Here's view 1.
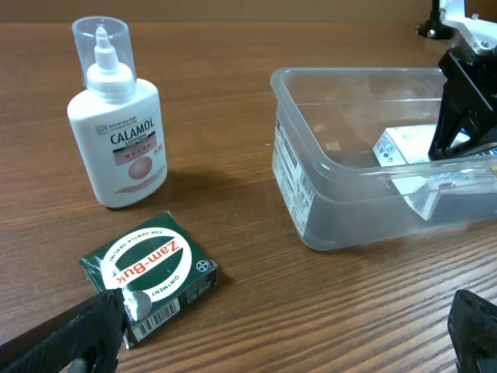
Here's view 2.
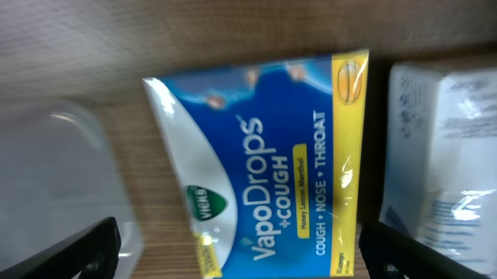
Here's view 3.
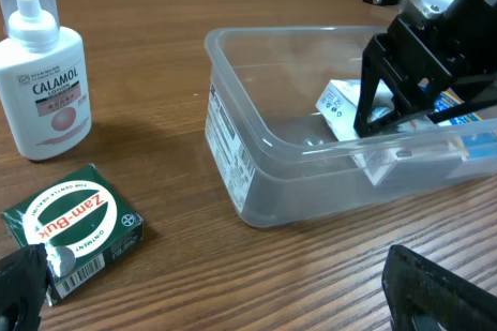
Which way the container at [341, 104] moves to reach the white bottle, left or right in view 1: left.
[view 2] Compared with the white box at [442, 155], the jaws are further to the left in the image.
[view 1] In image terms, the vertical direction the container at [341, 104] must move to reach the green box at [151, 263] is down.
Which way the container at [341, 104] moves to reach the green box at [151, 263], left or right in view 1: left.
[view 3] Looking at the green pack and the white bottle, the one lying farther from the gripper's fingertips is the white bottle.
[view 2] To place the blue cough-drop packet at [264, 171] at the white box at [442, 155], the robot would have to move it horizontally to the right in the image.
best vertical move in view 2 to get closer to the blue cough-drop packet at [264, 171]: up
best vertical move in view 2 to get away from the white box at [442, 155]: down
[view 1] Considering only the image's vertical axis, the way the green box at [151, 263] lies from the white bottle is down.
